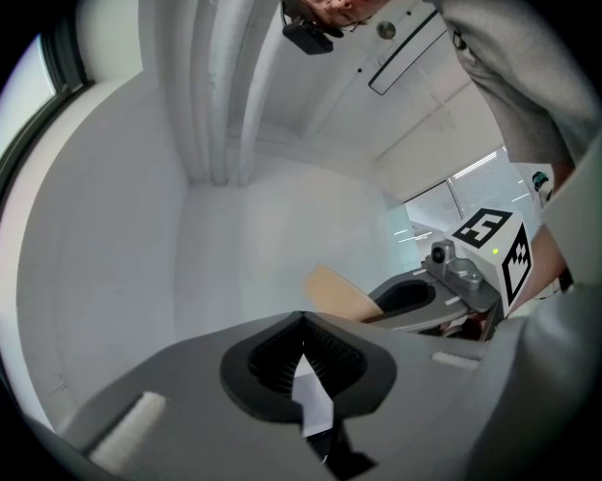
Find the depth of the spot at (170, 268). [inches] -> Roughly 31.0 inches
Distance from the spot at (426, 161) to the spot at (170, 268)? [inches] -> Roughly 133.3 inches
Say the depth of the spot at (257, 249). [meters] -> Roughly 1.134 meters
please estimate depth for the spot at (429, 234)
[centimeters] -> Roughly 376.7 centimeters
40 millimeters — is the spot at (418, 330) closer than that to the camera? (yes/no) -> No
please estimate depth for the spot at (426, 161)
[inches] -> Roughly 67.7 inches
